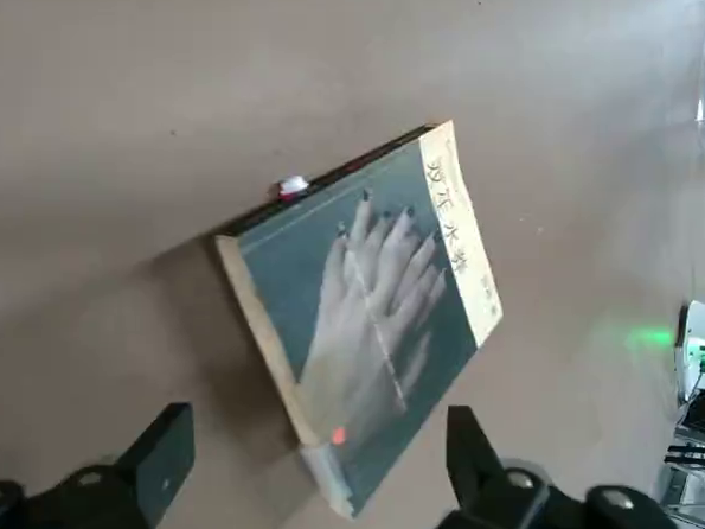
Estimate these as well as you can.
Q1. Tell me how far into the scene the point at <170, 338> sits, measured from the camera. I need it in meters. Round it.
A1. 0.20 m

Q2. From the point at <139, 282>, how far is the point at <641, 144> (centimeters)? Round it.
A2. 81 cm

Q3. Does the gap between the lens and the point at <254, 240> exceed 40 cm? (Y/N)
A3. N

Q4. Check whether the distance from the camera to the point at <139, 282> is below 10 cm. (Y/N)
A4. N

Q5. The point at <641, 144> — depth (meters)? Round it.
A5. 0.74 m

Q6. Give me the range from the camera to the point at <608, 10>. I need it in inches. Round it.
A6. 24 in

